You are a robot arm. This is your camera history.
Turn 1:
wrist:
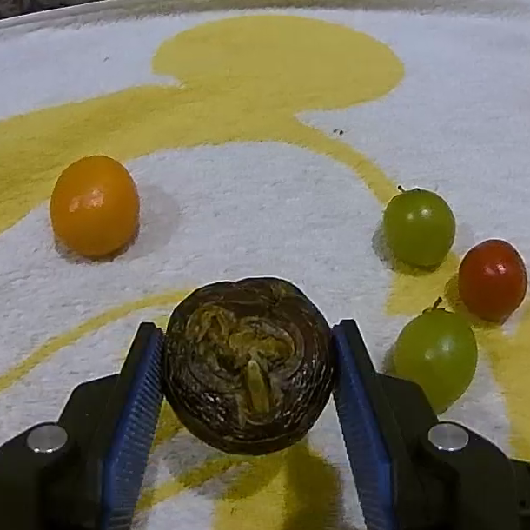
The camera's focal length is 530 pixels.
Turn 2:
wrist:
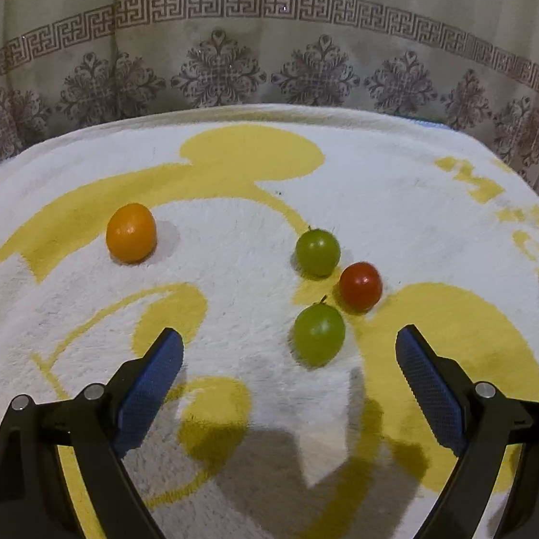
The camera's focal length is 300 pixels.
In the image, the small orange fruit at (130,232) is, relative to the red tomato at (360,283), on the left.
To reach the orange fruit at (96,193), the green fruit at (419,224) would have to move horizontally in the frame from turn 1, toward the left.
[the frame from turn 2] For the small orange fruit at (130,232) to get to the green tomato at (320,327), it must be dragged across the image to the right.
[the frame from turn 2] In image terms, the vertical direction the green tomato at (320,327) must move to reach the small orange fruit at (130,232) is up.
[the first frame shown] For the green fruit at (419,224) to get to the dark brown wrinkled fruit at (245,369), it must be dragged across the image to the left.
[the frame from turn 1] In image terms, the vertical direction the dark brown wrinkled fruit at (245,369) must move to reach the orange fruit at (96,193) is up.
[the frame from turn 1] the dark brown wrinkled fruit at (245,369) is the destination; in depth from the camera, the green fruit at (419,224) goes closer
